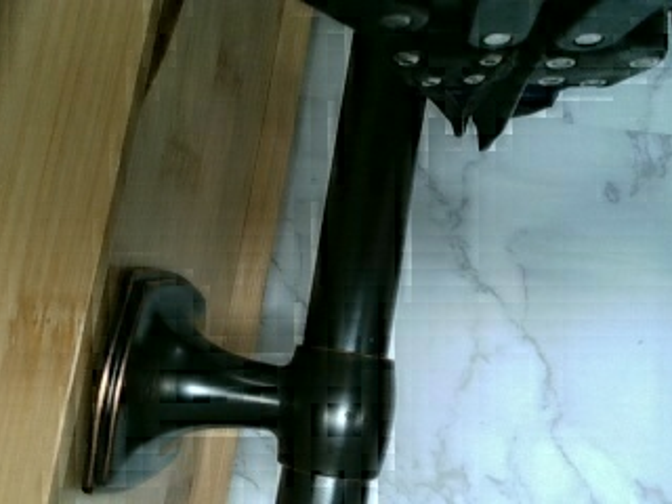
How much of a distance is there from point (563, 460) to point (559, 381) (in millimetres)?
27

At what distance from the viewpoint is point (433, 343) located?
0.241 metres

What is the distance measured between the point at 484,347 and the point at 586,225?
2.34 inches

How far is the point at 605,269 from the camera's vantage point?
0.237 m

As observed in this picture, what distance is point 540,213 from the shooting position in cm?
24.3

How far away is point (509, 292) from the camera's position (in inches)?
9.47

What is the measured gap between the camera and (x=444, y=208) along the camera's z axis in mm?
249

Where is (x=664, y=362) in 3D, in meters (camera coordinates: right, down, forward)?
(0.117, 0.039, 0.229)

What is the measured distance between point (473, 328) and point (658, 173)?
0.090 metres

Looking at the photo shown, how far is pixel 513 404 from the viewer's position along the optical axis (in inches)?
9.22

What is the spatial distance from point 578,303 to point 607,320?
12 millimetres

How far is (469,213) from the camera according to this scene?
0.247m

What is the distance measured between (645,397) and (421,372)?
0.079 meters

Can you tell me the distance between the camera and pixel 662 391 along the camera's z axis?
8.97 inches

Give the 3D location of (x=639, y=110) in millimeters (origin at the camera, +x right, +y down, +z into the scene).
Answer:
(115, -54, 244)

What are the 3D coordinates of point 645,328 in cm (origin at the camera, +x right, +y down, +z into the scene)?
(11.1, 2.8, 23.2)

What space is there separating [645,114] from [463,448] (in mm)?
142

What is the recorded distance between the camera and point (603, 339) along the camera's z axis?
234 mm
